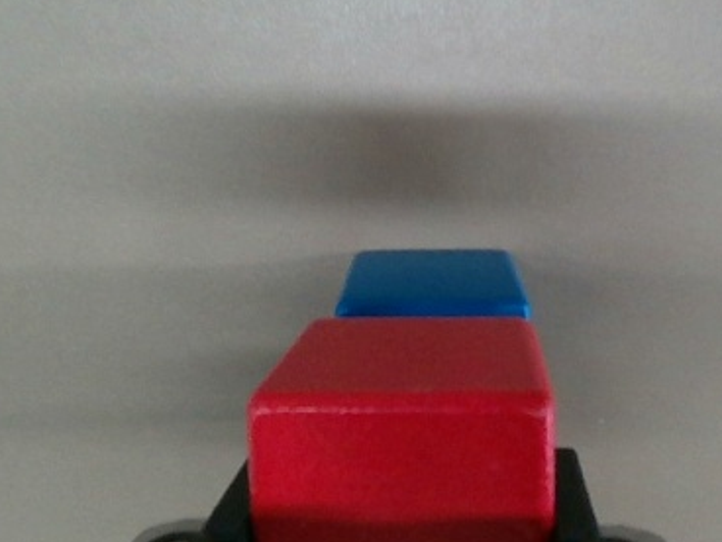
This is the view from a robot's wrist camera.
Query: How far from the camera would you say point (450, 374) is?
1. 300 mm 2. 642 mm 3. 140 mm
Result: 3.
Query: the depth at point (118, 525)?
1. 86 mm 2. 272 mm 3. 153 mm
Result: 2.
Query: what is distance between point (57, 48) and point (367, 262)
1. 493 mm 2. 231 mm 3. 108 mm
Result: 3.
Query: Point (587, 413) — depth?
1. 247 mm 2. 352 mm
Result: 1.
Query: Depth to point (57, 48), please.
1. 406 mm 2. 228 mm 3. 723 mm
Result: 2.
